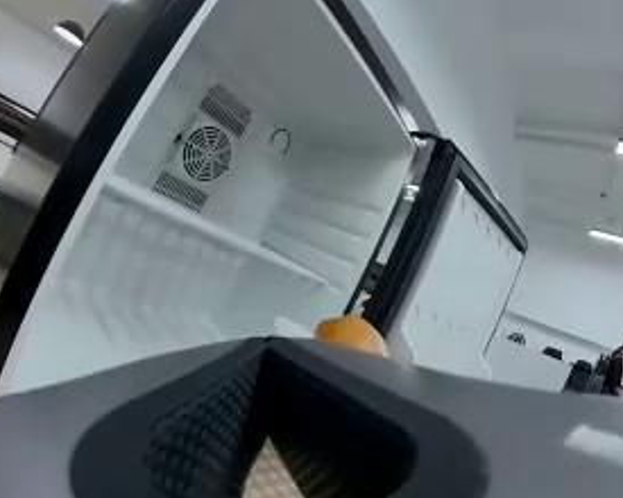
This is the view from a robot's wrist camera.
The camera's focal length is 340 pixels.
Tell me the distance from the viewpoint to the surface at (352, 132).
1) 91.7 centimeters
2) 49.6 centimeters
2
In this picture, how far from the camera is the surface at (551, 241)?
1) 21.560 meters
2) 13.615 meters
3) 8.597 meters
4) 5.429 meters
4
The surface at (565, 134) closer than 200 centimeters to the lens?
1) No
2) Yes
1
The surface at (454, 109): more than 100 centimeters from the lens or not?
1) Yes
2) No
1
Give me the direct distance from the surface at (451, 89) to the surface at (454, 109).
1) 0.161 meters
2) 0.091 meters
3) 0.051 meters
1
